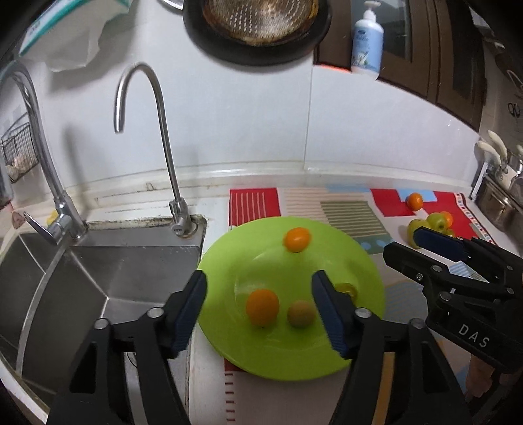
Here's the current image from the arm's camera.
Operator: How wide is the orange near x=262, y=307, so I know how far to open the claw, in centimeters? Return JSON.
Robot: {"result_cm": 3.2}
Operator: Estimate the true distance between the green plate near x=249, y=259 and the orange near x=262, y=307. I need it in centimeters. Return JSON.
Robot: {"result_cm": 8.4}
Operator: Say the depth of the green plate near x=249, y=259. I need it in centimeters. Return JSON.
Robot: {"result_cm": 25.3}
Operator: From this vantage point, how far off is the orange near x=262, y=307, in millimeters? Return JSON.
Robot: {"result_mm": 178}
